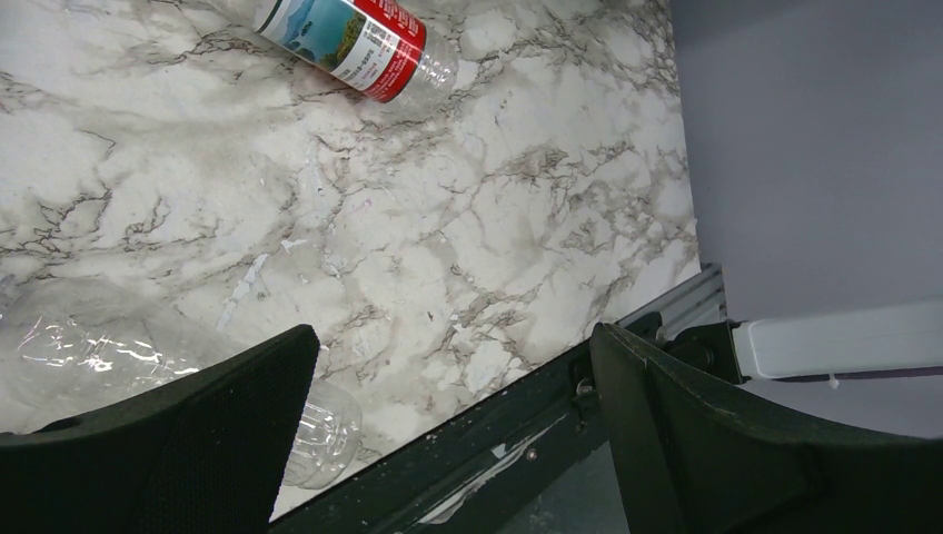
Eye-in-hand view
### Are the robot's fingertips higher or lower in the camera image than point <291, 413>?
Higher.

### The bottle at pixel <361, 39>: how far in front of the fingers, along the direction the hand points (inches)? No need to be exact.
9 in.

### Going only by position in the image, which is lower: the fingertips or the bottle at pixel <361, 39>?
The fingertips.

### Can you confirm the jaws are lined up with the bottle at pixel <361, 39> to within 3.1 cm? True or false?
False.

